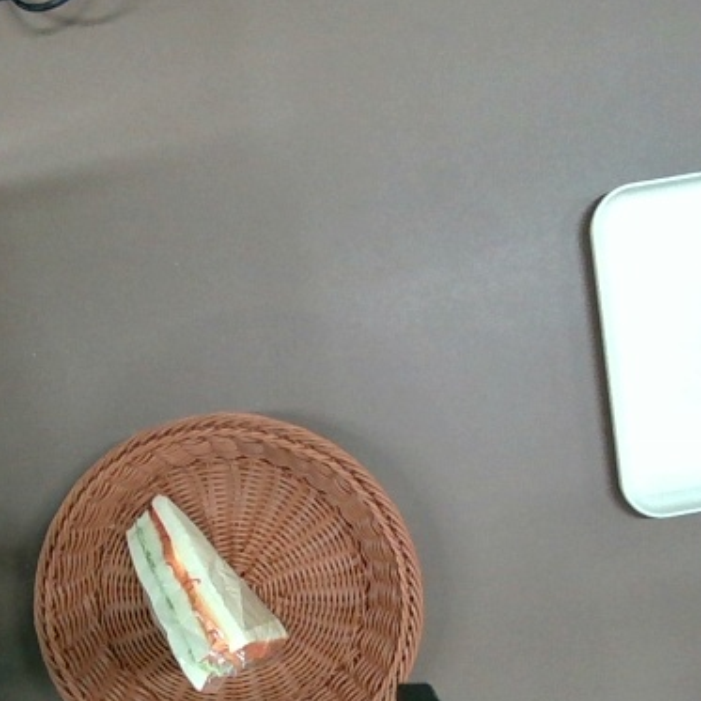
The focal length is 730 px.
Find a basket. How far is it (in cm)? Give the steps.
Location: (326, 688)
Edge pixels: (34, 602), (421, 602)
Size in the image = 421 - 34 = 387 px
Physical size ≈ 29.0 cm
Distance from the camera = focal length · physical size / size in the image = 730 · 29.0 / 387 = 54.7 cm
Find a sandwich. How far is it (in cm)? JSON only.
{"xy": [202, 598], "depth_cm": 50.1}
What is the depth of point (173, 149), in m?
0.56
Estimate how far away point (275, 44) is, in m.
0.56
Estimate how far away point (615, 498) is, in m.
0.60
